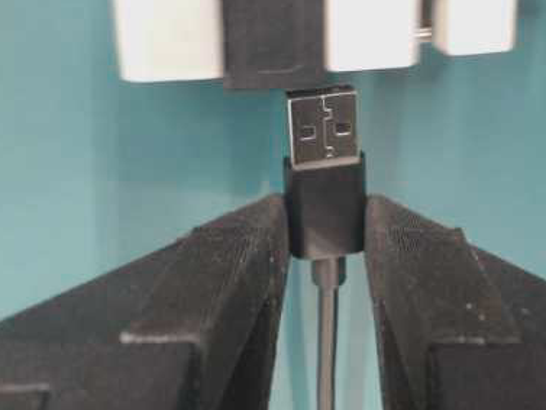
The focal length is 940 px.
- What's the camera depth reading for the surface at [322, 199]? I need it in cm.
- 16.1 centimeters
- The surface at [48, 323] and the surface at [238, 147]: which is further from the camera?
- the surface at [238, 147]
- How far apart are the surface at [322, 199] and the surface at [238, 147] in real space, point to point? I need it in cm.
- 2.8 centimeters
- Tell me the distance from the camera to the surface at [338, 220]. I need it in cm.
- 16.3 centimeters
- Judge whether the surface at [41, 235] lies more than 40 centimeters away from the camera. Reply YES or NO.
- NO
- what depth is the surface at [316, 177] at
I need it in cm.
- 16.0 centimeters
